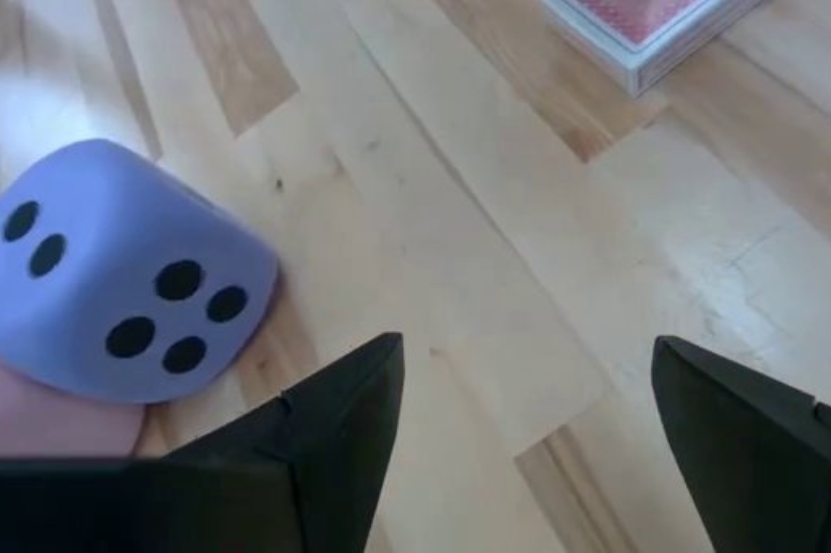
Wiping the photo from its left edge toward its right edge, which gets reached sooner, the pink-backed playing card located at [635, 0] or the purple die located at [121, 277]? The purple die.
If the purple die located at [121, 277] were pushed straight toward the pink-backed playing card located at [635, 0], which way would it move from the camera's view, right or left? Right.
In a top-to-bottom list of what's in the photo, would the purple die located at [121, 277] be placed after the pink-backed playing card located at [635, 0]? Yes.
